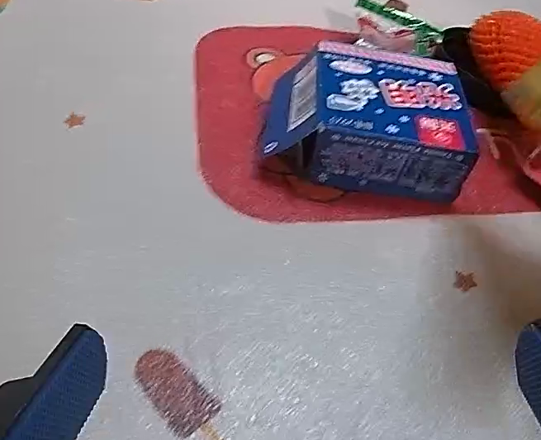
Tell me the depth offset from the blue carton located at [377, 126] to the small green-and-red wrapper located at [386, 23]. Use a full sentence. The camera's distance to the small green-and-red wrapper located at [386, 23] is greater than its distance to the blue carton located at [377, 126] by 4.0 inches.
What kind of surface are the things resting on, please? They are on a whitish surface printed with small stars, an ice lolly and a red panel.
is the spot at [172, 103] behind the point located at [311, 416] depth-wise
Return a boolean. True
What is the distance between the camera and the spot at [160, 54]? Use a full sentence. From the viewpoint of this photo, the spot at [160, 54] is 12.2 inches away.
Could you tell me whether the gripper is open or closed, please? It is open.
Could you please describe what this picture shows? A small dark blue box with an open flap lies on a pale, printed surface near some colourful items, with two blue gripper fingers at the lower edges of the view.
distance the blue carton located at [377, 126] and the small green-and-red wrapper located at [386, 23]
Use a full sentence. Going straight from the blue carton located at [377, 126] to the small green-and-red wrapper located at [386, 23] covers 5.6 inches.
